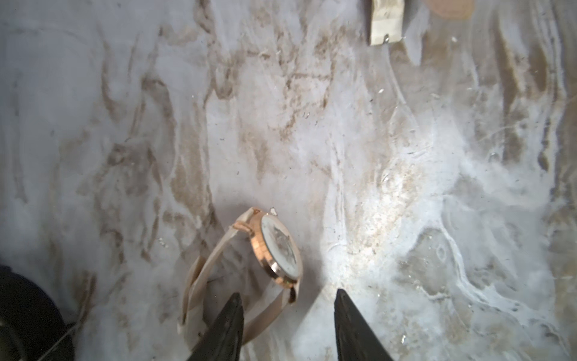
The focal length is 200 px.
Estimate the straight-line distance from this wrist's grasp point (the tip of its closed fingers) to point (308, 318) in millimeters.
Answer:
25

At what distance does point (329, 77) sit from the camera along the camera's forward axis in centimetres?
9.7

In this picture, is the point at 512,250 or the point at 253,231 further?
the point at 512,250

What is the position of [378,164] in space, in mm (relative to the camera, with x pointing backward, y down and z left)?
(-102, -11, -47)

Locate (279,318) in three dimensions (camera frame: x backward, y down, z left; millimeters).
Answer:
(-109, 66, 3)

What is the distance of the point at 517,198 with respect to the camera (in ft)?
0.345

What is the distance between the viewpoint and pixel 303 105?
0.098 m

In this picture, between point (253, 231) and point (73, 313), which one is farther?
point (73, 313)

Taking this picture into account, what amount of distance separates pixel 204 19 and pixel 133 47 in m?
0.035

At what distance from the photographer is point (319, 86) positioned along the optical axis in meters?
0.097

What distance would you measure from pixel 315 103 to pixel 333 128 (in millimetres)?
14

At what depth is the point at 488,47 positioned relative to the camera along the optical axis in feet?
0.317

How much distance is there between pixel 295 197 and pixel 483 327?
0.417 ft

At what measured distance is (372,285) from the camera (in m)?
0.109

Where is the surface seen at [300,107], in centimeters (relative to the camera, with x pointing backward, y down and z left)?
(-9.8, -3.6, -0.8)

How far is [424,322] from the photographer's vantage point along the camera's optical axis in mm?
112

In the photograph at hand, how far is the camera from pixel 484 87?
3.88 inches

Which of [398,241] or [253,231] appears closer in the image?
[253,231]

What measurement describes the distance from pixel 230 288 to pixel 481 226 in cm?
13.6

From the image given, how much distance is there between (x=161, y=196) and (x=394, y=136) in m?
0.119

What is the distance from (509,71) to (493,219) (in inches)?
2.72

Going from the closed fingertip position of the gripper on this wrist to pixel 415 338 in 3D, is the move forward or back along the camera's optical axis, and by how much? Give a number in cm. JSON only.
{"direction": "forward", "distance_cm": 1.8}

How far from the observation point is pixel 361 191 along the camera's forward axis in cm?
10.3

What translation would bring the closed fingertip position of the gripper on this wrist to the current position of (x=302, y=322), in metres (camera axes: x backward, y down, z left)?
(-0.015, 0.018, -0.010)

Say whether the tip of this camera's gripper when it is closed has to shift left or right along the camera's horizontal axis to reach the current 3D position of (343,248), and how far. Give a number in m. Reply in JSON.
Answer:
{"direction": "right", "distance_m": 0.031}
